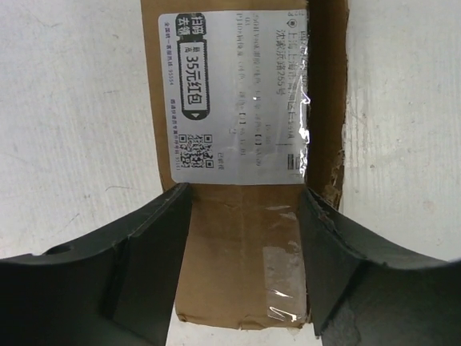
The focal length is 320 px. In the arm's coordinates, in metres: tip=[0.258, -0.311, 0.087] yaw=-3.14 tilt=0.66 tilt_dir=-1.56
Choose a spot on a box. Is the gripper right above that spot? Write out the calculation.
Box: at (240, 266)
Spot straight below the gripper: (243, 193)
Offset right in the image ≈ -0.001 m
Offset up in the image ≈ -0.034 m
Image right, in the arm's axes = (cos(yaw), sin(yaw)) = (cos(-3.14), sin(-3.14)) = (-1.000, -0.002)
Image up, in the arm's axes = (-sin(yaw), cos(yaw)) = (0.002, -1.000)
Move = offset right × image right + offset up × image up = -0.001 × (-1.000, -0.002) + (-0.034) × (0.002, -1.000) = (0.001, 0.034) m
Target = tip + move = (0.258, -0.311) + (0.001, 0.034) = (0.259, -0.277) m
Distance to move = √(0.001² + 0.034²) = 0.034 m
Lined up (within 0.02 m)? 0.034 ≥ 0.02, so no
